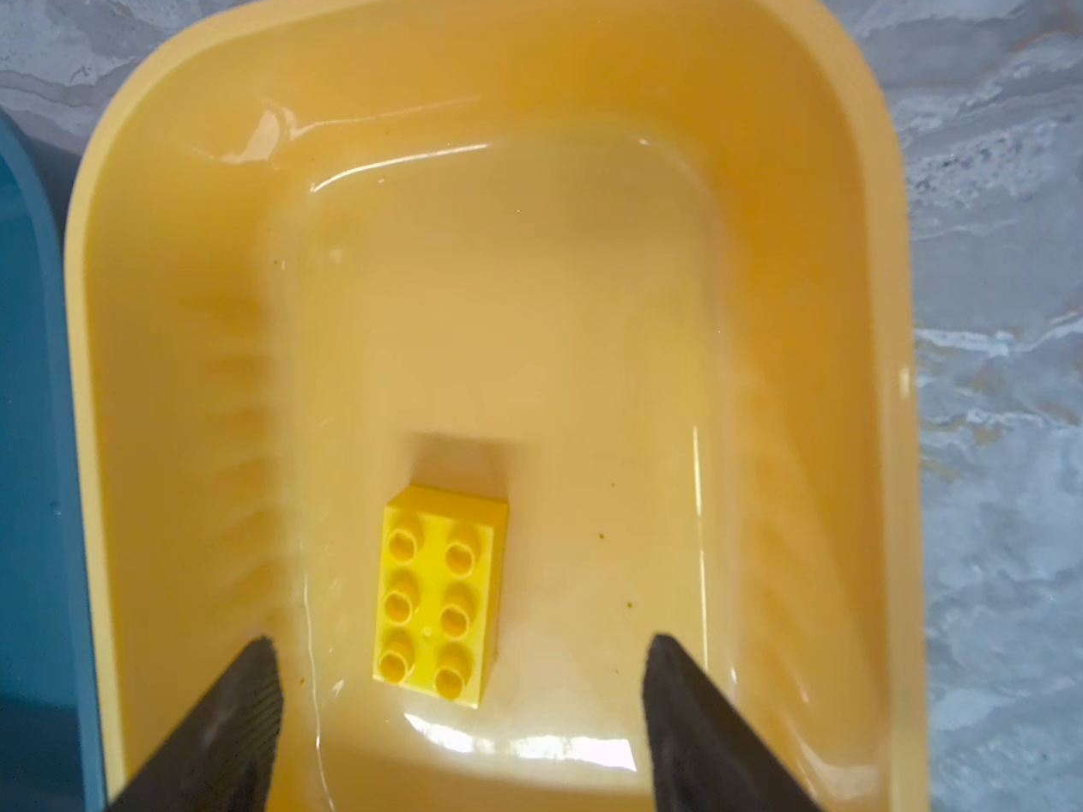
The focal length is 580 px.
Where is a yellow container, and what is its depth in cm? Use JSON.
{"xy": [489, 212], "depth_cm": 16.9}
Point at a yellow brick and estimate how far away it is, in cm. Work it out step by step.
Position in the image: (444, 530)
Edges: (379, 590), (498, 601)
Apparent span = √((498 − 379)² + (601 − 590)²) = 120 px
Real span ≈ 3.2 cm
Depth = focal length × real span ÷ apparent span = 580 × 3.2 ÷ 120 = 15.5 cm
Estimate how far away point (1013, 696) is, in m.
0.145
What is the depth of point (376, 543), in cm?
18.3
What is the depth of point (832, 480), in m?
0.108
